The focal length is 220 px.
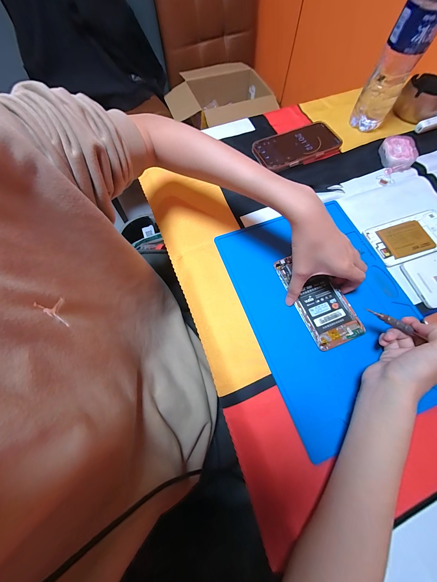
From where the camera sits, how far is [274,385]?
10.96 inches

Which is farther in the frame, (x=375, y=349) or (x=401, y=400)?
(x=375, y=349)

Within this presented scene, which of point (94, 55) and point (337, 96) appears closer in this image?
point (337, 96)

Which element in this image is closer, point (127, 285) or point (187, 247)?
point (127, 285)

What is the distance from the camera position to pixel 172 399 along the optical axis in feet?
1.227

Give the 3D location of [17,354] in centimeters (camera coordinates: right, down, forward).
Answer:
(-16.0, 5.1, 17.6)

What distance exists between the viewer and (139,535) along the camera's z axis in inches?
8.06

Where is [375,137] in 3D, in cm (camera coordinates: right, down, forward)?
(32.6, -31.8, 45.6)

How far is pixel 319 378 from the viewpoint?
0.910 feet

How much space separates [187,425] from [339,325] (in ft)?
0.956

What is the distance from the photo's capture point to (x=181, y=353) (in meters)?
0.416

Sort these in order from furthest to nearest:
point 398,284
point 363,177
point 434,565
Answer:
point 363,177 > point 398,284 > point 434,565

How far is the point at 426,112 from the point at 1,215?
28.62 inches

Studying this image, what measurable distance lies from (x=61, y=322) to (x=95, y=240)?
9.2cm

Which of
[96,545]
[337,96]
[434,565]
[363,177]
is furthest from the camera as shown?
[337,96]

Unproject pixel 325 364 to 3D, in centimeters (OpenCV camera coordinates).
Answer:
(13.9, 9.5, 28.5)

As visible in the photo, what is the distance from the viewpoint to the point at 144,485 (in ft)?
0.885

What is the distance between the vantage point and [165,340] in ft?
1.346

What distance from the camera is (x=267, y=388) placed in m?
0.277

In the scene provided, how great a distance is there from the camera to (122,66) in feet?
3.116

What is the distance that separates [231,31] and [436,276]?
1.246 meters

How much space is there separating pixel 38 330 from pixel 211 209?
0.298 metres
